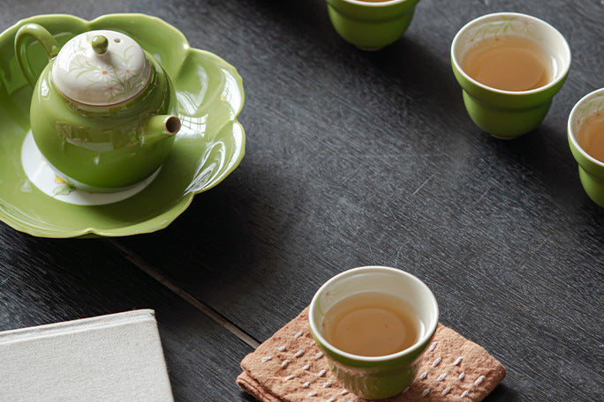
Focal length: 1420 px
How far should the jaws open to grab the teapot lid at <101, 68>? around 52mm
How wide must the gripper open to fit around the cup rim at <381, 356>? around 63mm
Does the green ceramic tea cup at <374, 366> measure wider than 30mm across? yes
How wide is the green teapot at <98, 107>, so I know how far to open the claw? around 101mm
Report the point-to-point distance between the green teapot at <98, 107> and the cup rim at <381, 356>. around 196mm
